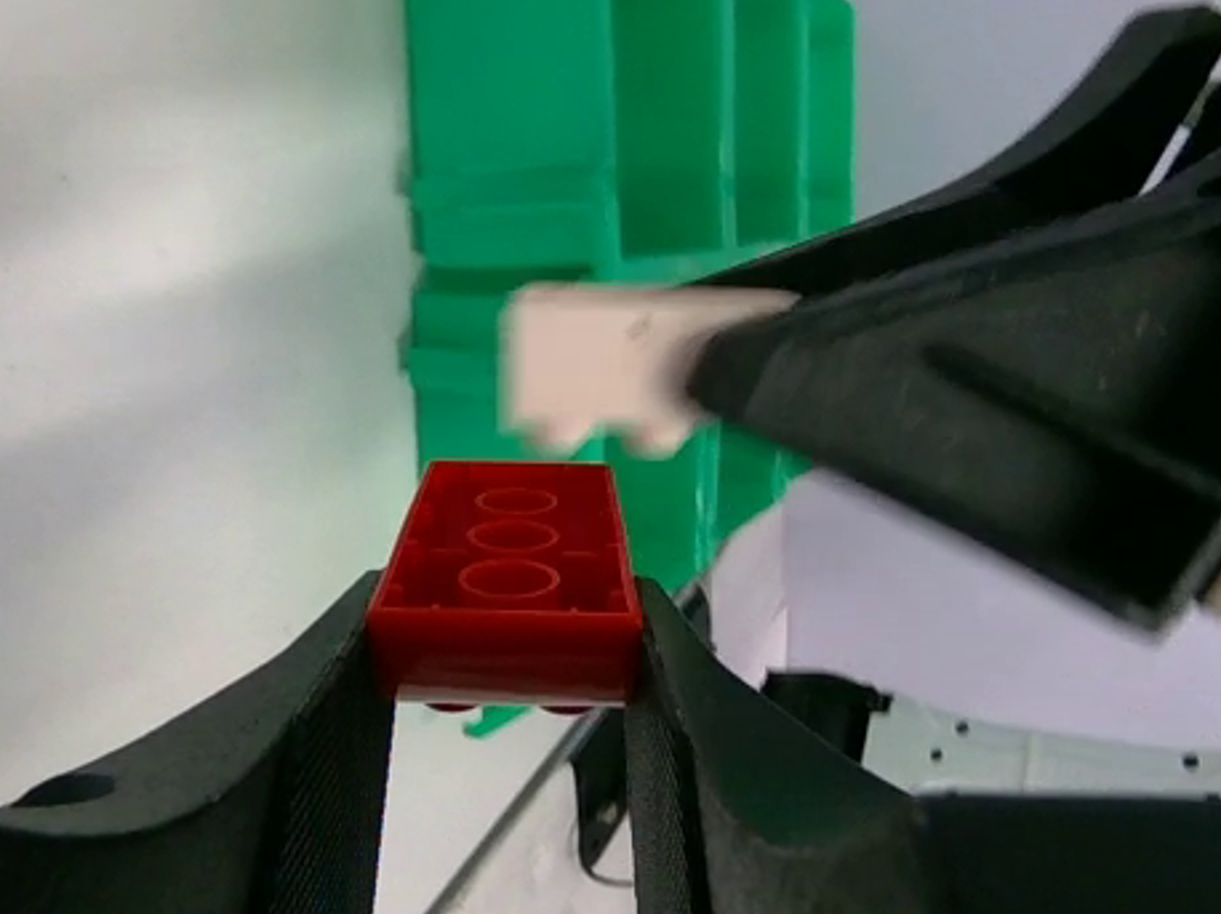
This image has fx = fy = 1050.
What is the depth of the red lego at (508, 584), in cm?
13.2
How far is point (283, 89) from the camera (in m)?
0.313
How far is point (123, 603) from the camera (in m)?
0.281
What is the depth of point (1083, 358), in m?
0.154
